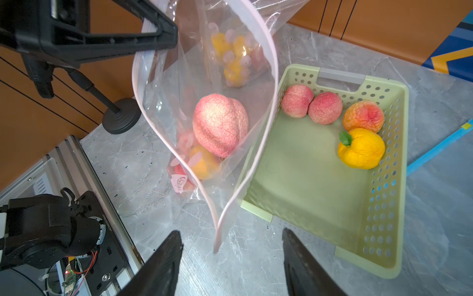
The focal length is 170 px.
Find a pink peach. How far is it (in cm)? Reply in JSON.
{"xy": [219, 123], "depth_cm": 16.1}
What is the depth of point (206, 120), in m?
0.161
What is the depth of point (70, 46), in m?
0.097
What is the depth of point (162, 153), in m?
0.411
